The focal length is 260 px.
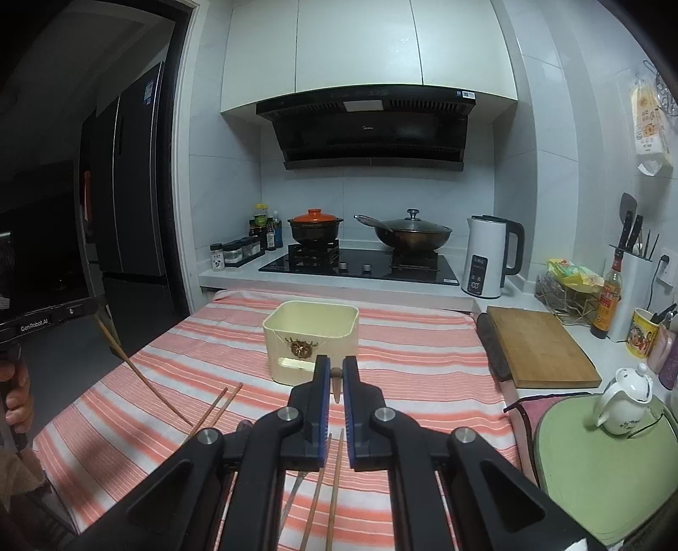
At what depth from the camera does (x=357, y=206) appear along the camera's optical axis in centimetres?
121.3

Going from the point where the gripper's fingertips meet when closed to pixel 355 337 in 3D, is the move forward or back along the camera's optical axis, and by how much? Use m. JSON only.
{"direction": "forward", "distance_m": 0.319}

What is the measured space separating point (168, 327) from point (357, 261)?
892mm

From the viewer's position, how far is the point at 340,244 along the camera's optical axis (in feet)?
4.197

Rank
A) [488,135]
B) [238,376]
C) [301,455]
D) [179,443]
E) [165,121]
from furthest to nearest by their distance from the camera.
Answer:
1. [488,135]
2. [165,121]
3. [238,376]
4. [179,443]
5. [301,455]

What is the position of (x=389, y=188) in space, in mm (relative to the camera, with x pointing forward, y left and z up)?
(1141, -257, 492)

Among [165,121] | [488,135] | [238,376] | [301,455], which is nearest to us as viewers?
[301,455]

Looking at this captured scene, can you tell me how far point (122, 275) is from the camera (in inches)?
40.93

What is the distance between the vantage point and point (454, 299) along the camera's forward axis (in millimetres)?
701

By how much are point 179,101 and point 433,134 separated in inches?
39.49

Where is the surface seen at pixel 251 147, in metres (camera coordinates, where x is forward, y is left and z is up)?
(1.117, 0.420, 0.735)

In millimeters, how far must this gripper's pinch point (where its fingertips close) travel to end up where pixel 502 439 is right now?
349

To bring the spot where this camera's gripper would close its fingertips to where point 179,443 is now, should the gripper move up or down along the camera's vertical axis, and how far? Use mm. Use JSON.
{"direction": "down", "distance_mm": 197}

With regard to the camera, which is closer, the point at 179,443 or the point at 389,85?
the point at 179,443

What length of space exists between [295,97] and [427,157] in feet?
1.995

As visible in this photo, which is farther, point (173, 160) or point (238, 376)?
point (173, 160)

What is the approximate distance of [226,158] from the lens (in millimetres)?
974

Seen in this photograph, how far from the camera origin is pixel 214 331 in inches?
24.70

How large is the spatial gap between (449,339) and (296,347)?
368mm

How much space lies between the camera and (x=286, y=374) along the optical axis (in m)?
0.443

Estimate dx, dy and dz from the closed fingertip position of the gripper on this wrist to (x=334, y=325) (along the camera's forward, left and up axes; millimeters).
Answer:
(383, 0, -27)

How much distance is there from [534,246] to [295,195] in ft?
3.624

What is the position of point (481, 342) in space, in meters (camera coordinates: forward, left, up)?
(0.533, -0.343, -0.115)

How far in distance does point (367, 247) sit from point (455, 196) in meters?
0.500

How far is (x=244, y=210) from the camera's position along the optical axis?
1177 millimetres

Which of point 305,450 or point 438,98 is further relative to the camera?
point 438,98

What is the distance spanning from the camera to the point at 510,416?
31.2 centimetres
